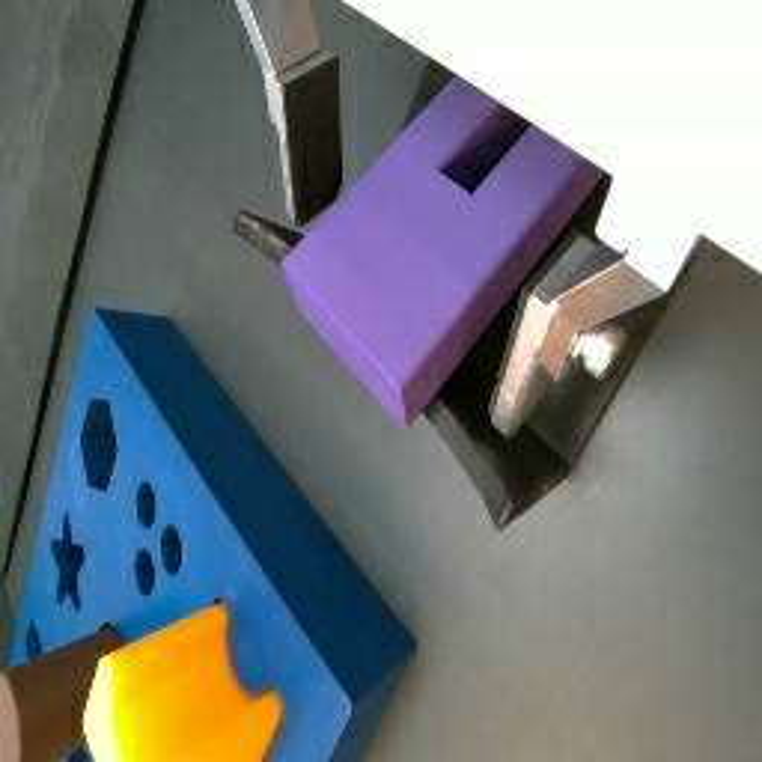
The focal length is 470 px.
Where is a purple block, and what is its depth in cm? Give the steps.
Location: (406, 272)
Endpoints: (355, 185), (504, 299)
Span in pixels = √((504 - 355)² + (299 - 185)²) = 188 px
Physical span ≈ 5.4 cm
Depth = focal length · physical span / span in pixels = 470 · 5.4 / 188 = 13.5 cm
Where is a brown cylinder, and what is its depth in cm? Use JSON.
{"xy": [43, 700], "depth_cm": 21.7}
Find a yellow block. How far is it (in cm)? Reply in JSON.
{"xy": [177, 692], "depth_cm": 18.2}
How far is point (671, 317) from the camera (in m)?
0.16
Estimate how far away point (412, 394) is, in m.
0.13
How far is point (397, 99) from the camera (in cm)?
21.6
